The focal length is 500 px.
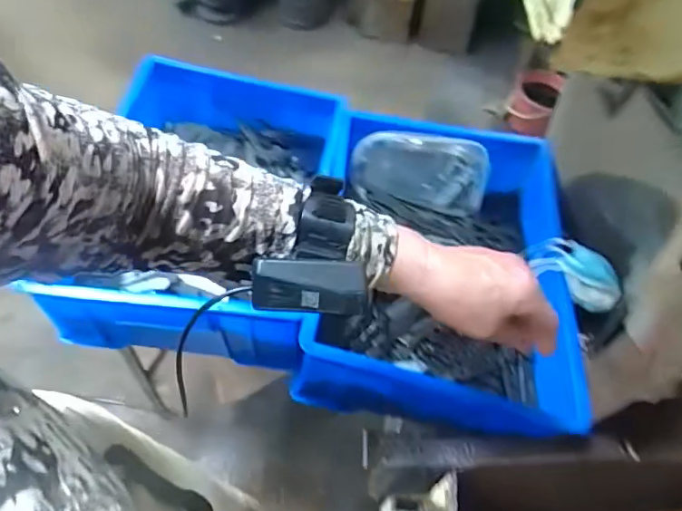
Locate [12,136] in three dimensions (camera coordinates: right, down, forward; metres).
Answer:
(-0.125, -0.045, 0.192)

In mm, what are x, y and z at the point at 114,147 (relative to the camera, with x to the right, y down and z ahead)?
(-118, -57, 263)

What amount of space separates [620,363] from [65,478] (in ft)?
1.578

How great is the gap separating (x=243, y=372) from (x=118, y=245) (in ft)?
2.825

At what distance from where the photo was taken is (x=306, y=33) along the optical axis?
7.293 ft

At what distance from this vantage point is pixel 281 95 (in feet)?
2.522

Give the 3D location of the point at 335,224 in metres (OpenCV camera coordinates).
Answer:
(-0.004, -0.021, 0.331)

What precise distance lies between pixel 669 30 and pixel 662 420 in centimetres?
36.7

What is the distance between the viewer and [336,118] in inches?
30.29

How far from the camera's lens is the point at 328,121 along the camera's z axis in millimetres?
777

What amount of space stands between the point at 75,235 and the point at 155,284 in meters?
0.313

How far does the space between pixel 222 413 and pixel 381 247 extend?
978mm

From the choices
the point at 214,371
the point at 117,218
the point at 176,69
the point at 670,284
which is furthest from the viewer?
the point at 214,371

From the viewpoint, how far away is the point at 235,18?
7.301ft

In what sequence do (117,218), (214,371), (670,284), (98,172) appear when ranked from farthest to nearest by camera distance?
(214,371) → (670,284) → (117,218) → (98,172)

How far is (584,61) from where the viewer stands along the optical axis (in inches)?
14.34

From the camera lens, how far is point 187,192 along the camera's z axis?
296 millimetres

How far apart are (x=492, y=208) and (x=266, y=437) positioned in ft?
2.525

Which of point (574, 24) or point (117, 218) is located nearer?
point (117, 218)

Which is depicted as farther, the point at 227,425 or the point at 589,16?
the point at 227,425

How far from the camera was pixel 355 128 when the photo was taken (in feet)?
2.496

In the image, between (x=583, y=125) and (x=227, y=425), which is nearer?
(x=583, y=125)

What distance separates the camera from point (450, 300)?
1.154 ft
